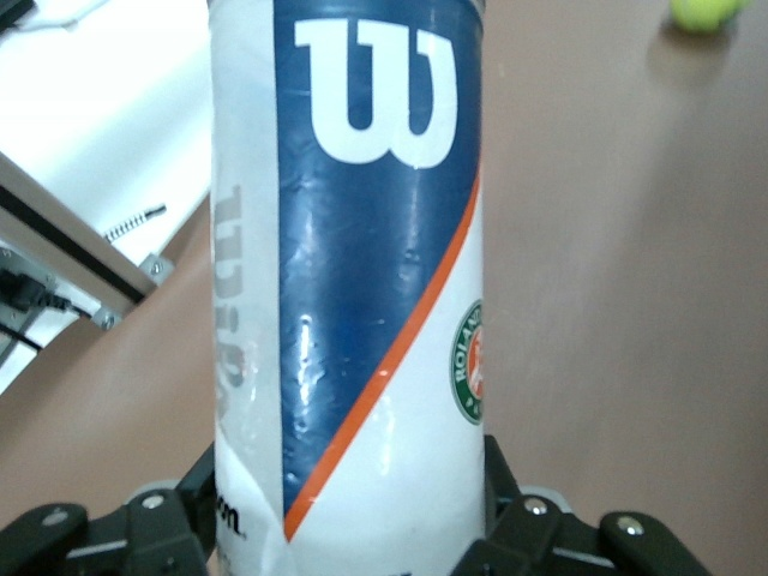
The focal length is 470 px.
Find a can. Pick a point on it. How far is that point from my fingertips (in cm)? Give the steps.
Where the fingertips would meet: at (358, 468), depth ≈ 16.4 cm
Can: at (348, 195), depth ≈ 9.1 cm
Forward = object depth - fingertip depth = 9.1 - 16.4 = -7.3 cm
Right of the fingertips ≈ 0.3 cm
Down from the fingertips ≈ -8.1 cm
Total distance = √(forward² + right² + down²) = √((-7.3)² + 0.3² + (-8.1)²) = 10.9 cm
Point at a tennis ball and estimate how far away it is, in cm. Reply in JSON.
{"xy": [705, 23], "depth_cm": 42.9}
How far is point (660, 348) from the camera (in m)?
0.31
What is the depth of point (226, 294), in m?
0.10
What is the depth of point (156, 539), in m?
0.09
